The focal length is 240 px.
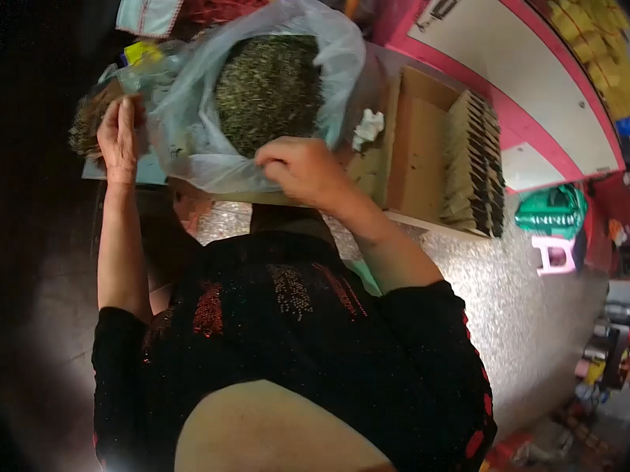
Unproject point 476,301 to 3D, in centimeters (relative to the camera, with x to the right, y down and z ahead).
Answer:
(89.8, 37.4, 109.9)

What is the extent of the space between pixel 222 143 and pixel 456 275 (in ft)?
3.914

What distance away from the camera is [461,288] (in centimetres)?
108.8

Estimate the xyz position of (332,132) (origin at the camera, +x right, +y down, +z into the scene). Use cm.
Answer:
(2.7, -17.4, 37.8)

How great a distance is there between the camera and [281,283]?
8.32 inches

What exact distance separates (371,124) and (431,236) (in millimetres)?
824

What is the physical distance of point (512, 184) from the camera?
1162 mm

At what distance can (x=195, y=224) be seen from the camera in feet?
2.950

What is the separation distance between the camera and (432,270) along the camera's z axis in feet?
0.958

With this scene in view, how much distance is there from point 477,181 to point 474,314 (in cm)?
109.6

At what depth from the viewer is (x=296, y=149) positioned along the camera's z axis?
24.3 centimetres

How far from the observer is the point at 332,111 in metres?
0.368

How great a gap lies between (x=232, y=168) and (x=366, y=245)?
0.721 feet

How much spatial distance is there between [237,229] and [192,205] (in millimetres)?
208

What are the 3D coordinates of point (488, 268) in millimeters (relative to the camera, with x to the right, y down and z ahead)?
(1005, 193, 1128)

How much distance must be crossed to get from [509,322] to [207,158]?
6.044 feet

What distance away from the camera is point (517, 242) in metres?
1.188

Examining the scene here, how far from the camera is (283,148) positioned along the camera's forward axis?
0.251 m
